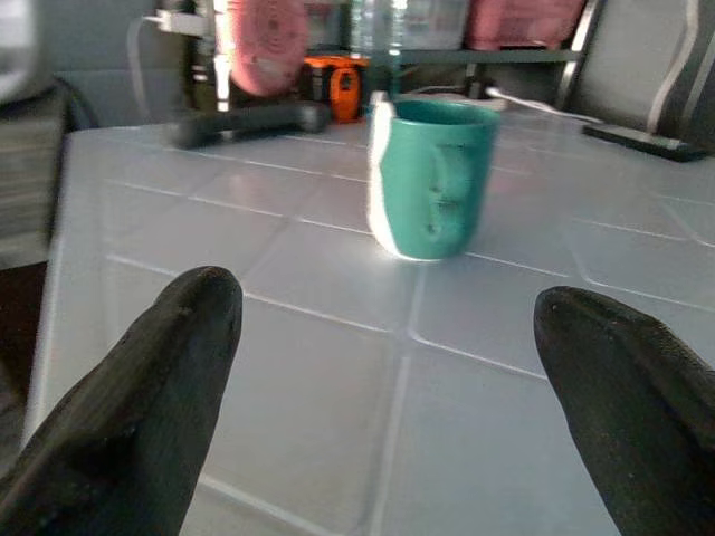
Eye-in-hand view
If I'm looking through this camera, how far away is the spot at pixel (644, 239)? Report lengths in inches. 14.0 in or so.
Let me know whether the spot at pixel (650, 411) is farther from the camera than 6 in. Nope
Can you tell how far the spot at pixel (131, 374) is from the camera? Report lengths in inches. Looks like 2.5 in.
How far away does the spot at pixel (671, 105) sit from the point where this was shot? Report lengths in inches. Close to 29.8 in.
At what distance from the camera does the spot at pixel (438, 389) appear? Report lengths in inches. About 8.1 in.
